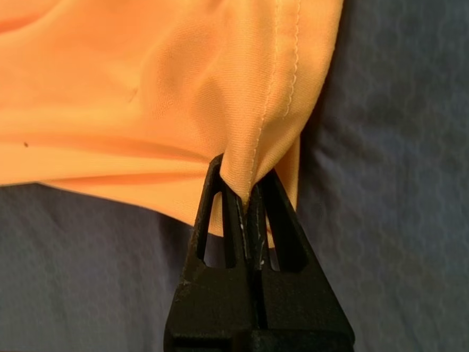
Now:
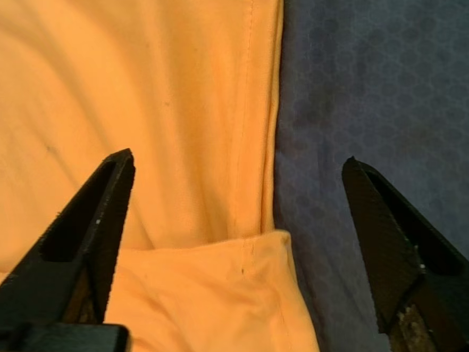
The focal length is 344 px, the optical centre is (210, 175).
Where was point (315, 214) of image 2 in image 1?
[385, 253]
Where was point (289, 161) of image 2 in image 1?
[352, 177]
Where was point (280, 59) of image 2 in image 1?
[350, 29]
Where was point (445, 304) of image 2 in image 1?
on the gripper
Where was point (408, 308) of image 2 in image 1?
on the gripper
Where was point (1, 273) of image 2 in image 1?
out of view
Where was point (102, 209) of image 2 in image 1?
on the gripper
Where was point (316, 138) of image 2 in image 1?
[395, 147]
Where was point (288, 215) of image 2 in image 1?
[346, 252]
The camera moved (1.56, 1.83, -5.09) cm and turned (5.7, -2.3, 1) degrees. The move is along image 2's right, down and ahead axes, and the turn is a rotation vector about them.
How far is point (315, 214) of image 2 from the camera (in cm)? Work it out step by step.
Same point in image 1: (385, 253)
Lens distortion: small
Corrected for the turn = (385, 253) rotated by (-5.7, 2.3, -1) degrees = (410, 289)
Disparity in x = 410 − 315 = 95 px
Pixels from centre = 410 − 210 = 200 px
Depth = (focal length × move right − pixels from centre × move ahead) / disparity = (344 × 1.56 − 200 × (-5.09)) / 95 = (536.64 − (-1018)) / 95 = 1554.64 / 95 = 16.4 cm
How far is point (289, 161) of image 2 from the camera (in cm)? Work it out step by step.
Same point in image 1: (352, 177)
Lens distortion: small
Corrected for the turn = (352, 177) rotated by (-5.7, 2.3, -1) degrees = (370, 209)
Disparity in x = 370 − 289 = 81 px
Pixels from centre = 370 − 210 = 160 px
Depth = (focal length × move right − pixels from centre × move ahead) / disparity = (344 × 1.56 − 160 × (-5.09)) / 81 = (536.64 − (-814.4)) / 81 = 1351.04 / 81 = 16.7 cm
